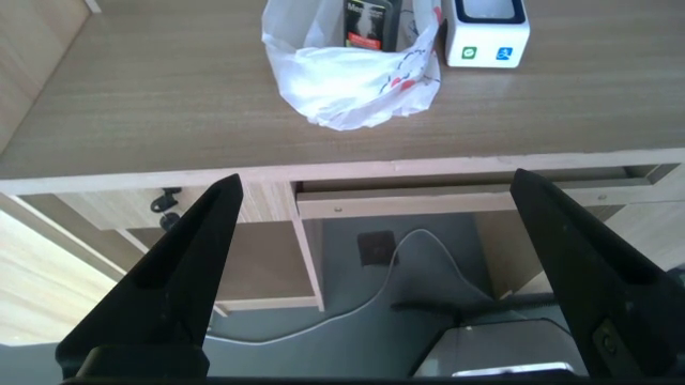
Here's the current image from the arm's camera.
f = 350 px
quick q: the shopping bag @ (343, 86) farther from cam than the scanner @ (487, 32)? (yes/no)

no

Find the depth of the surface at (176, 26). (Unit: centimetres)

53.4

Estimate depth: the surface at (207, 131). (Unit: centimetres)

41.4

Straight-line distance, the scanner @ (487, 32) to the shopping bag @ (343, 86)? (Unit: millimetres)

208

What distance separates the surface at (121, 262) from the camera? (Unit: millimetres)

607

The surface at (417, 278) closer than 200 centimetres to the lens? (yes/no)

yes

